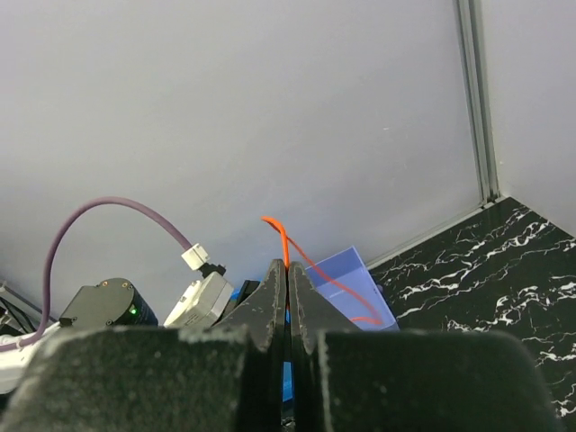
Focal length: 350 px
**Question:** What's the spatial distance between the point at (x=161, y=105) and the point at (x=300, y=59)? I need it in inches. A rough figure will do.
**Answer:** My estimate is 10 in.

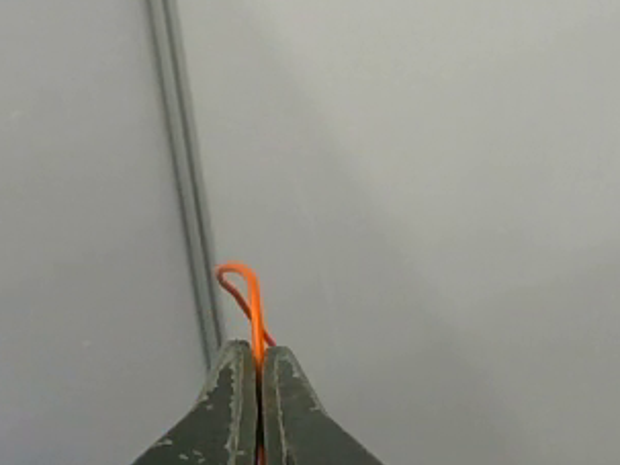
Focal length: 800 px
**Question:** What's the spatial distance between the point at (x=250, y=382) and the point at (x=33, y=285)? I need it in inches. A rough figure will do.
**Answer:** My estimate is 35 in.

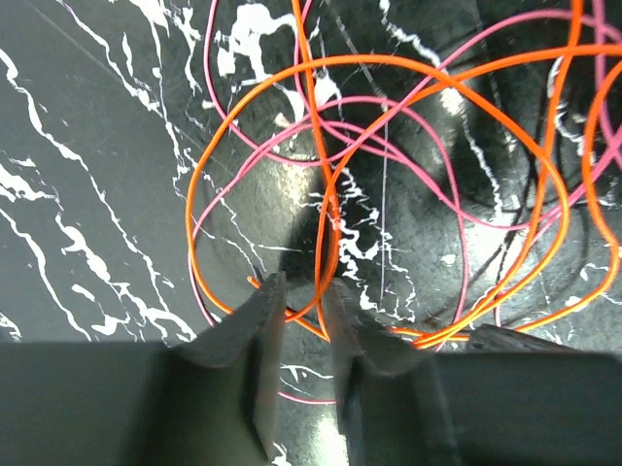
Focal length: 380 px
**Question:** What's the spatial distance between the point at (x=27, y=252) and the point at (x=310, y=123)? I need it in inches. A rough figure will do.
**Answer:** My estimate is 6 in.

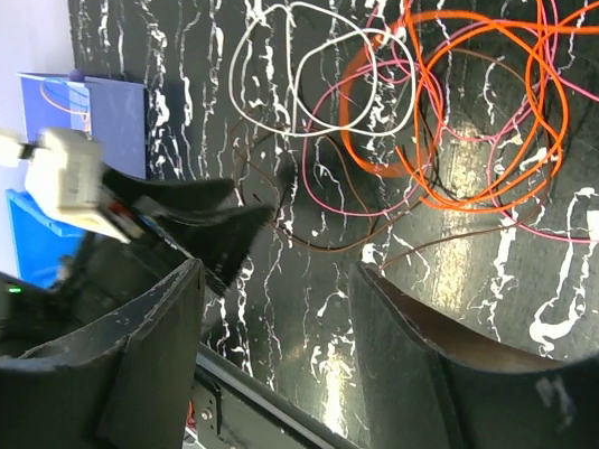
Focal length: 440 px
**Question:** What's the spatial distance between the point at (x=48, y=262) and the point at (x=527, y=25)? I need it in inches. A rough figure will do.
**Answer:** My estimate is 28 in.

